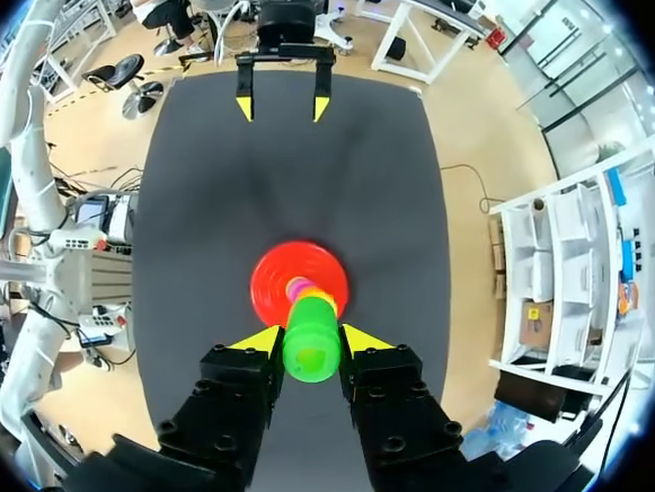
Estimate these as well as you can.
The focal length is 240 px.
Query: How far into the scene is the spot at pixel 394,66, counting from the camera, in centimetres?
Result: About 142.1 centimetres from the camera.
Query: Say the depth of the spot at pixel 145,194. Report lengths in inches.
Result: It's about 15.1 inches away.
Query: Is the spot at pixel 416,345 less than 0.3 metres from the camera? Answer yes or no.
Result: no
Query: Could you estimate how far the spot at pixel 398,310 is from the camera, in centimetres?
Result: Somewhere near 45.0 centimetres.
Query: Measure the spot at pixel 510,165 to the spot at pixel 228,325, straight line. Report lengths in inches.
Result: Approximately 89.8 inches.
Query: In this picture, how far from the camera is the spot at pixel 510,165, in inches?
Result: The camera is 60.7 inches from the spot at pixel 510,165.
